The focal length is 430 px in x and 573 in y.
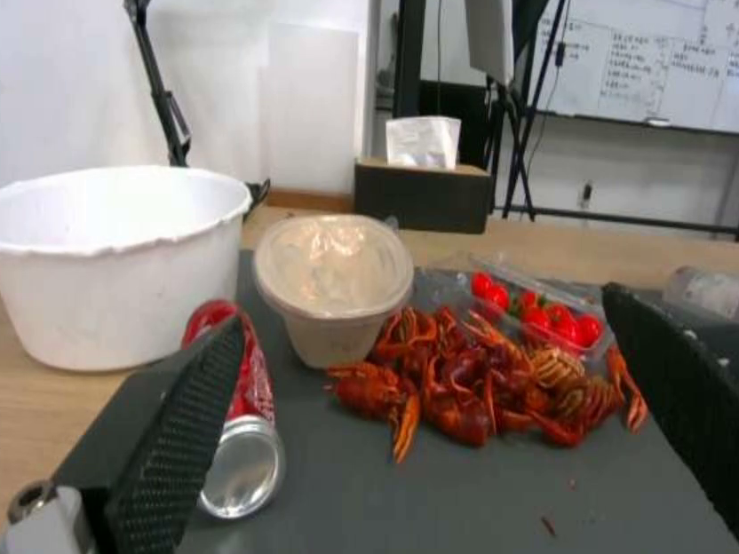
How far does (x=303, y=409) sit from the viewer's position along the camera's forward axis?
0.35m

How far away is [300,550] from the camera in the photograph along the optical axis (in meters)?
0.25

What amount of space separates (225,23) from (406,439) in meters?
0.67

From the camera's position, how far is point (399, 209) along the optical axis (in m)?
0.72

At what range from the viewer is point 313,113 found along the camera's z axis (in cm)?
74.4

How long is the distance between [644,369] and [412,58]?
88.0 cm

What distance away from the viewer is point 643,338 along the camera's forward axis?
101 millimetres

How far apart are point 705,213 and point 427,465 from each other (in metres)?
3.37

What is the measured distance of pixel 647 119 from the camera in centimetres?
242.5

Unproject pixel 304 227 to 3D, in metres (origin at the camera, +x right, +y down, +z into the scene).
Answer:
(-0.073, -0.041, 0.489)

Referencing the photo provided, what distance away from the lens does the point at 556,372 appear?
0.37 metres

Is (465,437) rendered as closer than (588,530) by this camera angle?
No

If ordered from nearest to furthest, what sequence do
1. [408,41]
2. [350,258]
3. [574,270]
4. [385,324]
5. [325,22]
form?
[385,324] < [350,258] < [574,270] < [325,22] < [408,41]

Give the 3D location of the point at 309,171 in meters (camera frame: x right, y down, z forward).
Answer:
(-0.107, -0.141, 0.776)

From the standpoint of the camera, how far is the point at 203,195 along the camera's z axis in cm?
51.3

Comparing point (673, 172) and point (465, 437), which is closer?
point (465, 437)

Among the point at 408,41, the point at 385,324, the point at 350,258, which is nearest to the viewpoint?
the point at 385,324

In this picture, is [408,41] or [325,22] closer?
[325,22]

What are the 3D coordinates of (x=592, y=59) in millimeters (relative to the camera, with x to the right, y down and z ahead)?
(1233, -903, 2330)

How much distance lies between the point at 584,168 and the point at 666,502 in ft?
9.06

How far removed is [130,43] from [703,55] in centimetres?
282.6

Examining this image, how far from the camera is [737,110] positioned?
7.917 feet

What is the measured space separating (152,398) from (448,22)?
2.60 meters
